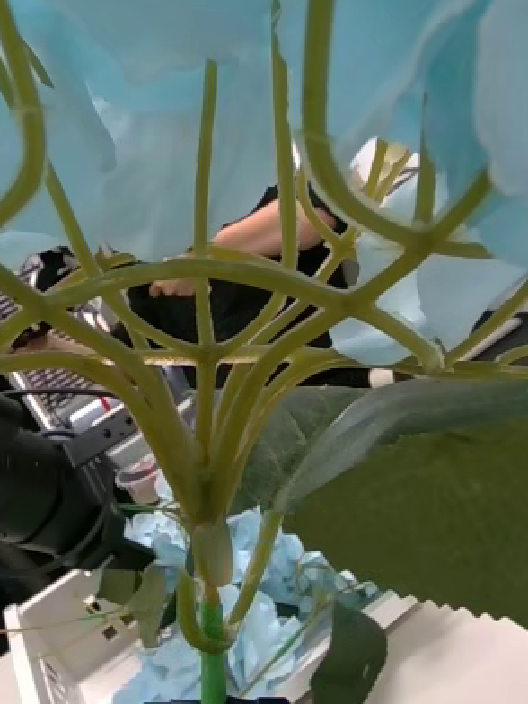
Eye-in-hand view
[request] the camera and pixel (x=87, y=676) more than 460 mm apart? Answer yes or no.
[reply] Yes
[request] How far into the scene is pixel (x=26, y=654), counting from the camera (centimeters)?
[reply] Roughly 64.2 cm
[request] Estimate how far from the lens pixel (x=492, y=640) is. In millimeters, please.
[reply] Roughly 589 mm
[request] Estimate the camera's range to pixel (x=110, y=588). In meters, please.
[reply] Roughly 0.769 m
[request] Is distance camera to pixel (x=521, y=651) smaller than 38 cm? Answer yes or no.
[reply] No
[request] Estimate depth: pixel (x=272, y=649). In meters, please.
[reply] Roughly 0.590 m
